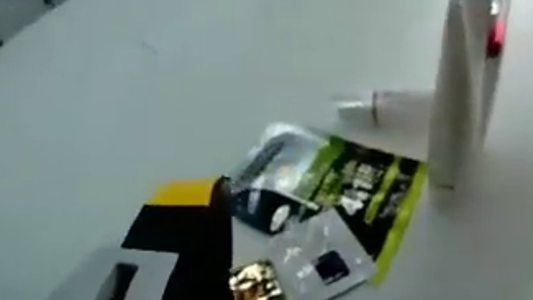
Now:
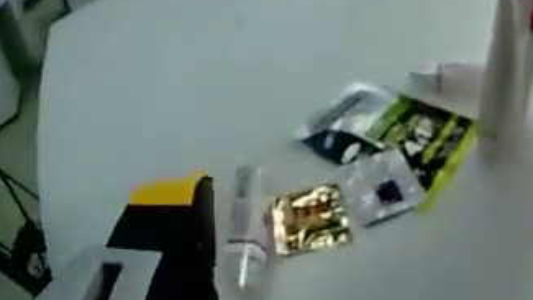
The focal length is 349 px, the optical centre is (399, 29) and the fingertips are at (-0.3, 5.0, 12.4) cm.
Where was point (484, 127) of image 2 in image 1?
[438, 176]
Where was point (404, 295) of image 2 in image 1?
out of view
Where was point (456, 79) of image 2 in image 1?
[395, 111]
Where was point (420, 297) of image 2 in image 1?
out of view
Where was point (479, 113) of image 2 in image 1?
[429, 158]
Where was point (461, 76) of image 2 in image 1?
[400, 107]
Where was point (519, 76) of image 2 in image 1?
[476, 114]
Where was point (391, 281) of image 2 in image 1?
out of view
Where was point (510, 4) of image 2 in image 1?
[462, 24]
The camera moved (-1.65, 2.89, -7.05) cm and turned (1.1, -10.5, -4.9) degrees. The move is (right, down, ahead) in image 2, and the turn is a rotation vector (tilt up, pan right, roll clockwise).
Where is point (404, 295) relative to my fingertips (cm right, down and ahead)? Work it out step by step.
Match in image 1: out of view, so can't triangulate
Depth ≈ 19.8 cm
Right of the camera ≈ 0.3 cm
Down from the camera ≈ 19.2 cm
Offset = (right, down, depth) - fingertips = (0.3, 19.2, 19.8) - (-0.3, 5.0, 12.4) = (0.6, 14.2, 7.4) cm
Between the fingers? no
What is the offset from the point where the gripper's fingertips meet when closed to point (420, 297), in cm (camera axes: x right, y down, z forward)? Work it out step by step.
Match in image 1: out of view, so can't triangulate
Depth ≈ 19.6 cm
Right of the camera ≈ 1.5 cm
Down from the camera ≈ 19.2 cm
Offset = (right, down, depth) - fingertips = (1.5, 19.2, 19.6) - (-0.3, 5.0, 12.4) = (1.8, 14.2, 7.2) cm
Between the fingers? no
